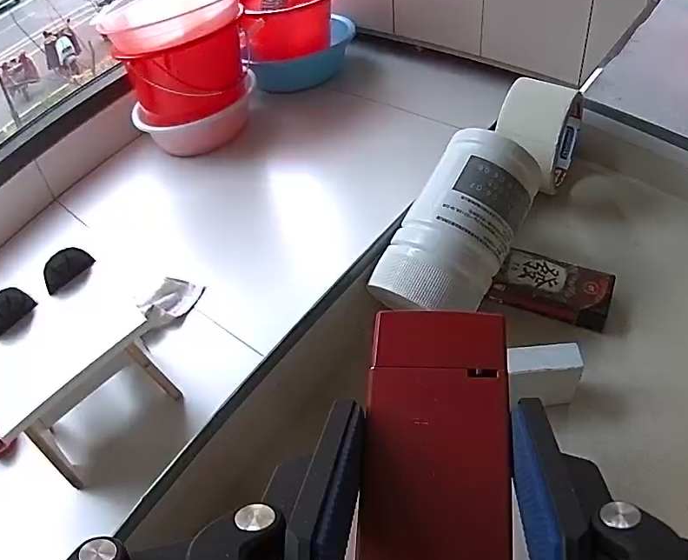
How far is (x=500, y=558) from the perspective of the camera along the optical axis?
0.10 metres

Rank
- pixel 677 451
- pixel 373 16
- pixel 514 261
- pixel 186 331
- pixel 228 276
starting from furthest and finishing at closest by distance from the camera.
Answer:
pixel 373 16
pixel 228 276
pixel 186 331
pixel 514 261
pixel 677 451

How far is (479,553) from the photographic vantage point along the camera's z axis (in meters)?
0.10

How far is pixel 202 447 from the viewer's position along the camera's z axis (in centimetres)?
14.5

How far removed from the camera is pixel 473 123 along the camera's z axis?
4.014 feet

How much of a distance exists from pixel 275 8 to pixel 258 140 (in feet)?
1.29

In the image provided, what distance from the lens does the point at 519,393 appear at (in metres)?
0.16

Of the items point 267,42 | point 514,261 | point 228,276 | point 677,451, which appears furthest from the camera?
point 267,42

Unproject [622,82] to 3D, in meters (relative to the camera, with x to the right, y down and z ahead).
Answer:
(0.192, -0.142, 0.322)

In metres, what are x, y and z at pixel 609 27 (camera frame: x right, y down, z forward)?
(0.591, -0.593, 1.022)

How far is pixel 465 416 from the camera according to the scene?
0.11 m

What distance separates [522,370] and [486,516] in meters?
0.06

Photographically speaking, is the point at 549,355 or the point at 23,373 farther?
the point at 23,373

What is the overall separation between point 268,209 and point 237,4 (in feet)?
1.62

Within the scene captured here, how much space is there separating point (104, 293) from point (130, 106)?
787 mm

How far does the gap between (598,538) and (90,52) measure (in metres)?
1.51

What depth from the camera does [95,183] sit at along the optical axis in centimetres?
125.6

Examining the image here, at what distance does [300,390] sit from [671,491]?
13.1 cm

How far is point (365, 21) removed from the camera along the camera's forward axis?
149.4 centimetres

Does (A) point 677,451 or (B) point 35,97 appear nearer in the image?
(A) point 677,451

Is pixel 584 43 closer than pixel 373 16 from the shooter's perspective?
Yes

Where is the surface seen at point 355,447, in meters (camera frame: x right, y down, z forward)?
(0.002, 0.034, 0.107)

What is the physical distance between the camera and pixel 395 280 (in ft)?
0.56
